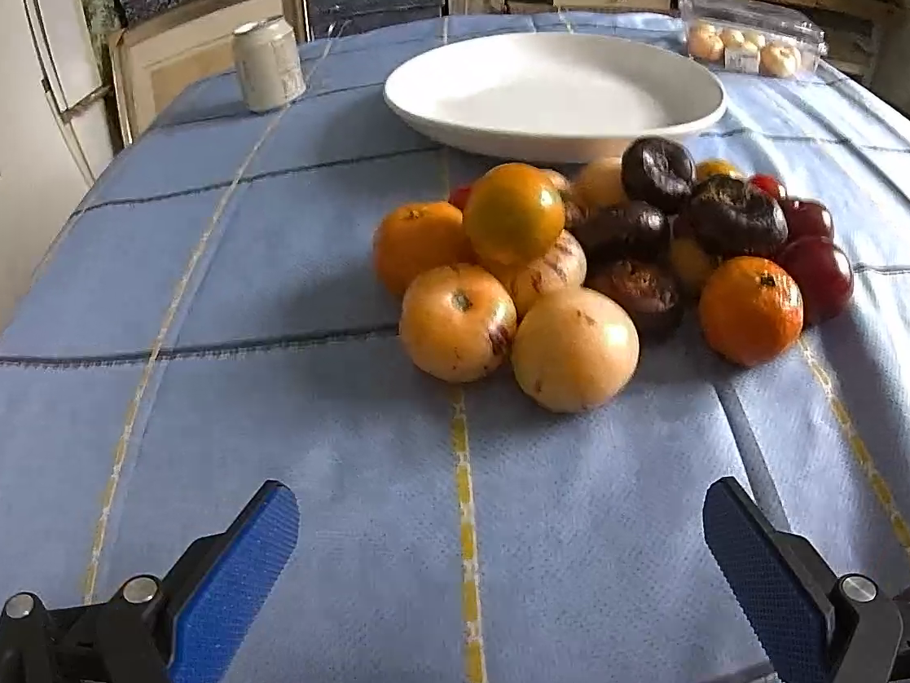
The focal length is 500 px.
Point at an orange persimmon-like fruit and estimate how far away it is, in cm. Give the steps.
Pixel: (457, 314)
Opposite edges: (458, 264), (458, 382)
Size in the image = 382 - 264 = 118 px
Actual size ≈ 4.4 cm
Distance = focal length × actual size / size in the image = 500 × 4.4 / 118 = 18.6 cm
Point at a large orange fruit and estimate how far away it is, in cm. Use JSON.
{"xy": [751, 303], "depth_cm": 17.5}
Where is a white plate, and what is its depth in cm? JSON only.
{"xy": [525, 97], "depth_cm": 37.6}
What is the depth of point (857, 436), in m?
0.167
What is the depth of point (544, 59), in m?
0.420
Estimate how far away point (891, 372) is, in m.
0.185
